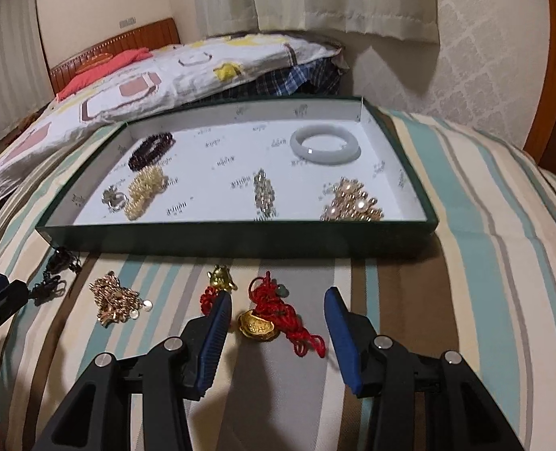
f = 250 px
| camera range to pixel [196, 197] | 0.200 meters. |
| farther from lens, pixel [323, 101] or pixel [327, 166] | Pixel [323, 101]. |
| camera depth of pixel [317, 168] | 0.215 meters. |
